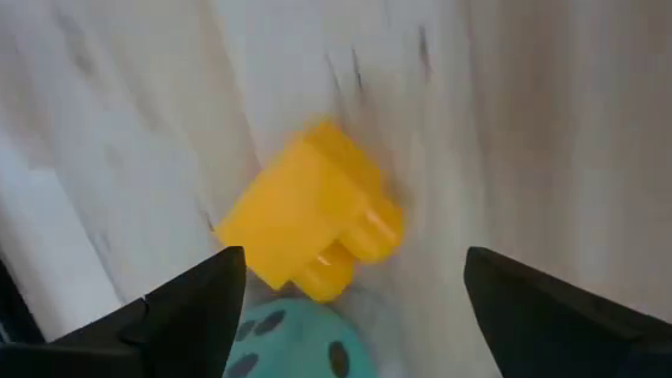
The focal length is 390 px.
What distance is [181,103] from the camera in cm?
18.7

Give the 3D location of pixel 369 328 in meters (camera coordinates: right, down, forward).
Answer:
(0.017, 0.072, 0.199)

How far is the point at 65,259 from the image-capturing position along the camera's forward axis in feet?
0.818

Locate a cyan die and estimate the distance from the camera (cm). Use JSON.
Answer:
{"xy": [297, 349], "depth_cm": 17.4}

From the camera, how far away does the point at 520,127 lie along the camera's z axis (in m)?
0.150

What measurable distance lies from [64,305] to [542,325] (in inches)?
12.06

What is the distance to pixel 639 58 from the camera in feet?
0.438

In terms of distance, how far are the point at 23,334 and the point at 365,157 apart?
30.7 cm

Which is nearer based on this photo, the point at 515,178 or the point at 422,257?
the point at 515,178

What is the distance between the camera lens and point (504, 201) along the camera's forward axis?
6.33 inches

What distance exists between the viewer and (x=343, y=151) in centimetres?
15.7

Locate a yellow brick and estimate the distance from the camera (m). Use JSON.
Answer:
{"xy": [312, 211], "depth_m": 0.150}

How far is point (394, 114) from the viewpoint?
0.529 ft

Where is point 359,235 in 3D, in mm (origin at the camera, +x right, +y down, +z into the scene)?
(9, 18, 151)

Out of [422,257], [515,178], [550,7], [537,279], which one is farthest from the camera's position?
[422,257]

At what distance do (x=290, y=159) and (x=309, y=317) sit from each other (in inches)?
3.44

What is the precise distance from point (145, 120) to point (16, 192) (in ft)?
0.405

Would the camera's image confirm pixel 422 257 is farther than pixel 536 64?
Yes

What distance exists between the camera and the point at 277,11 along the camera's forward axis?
161 millimetres
